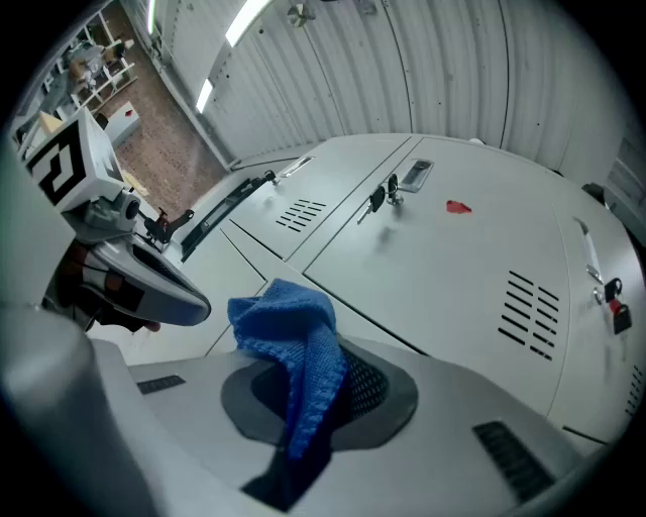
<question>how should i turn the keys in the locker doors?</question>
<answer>gently, without forcing them</answer>
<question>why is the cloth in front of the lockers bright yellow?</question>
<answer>it's not yellow, the cloth is blue.</answer>
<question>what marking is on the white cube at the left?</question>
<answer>a blocky black and white square pattern</answer>
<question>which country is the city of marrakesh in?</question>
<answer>morocco</answer>
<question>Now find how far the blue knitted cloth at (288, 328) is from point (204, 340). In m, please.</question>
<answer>0.153</answer>
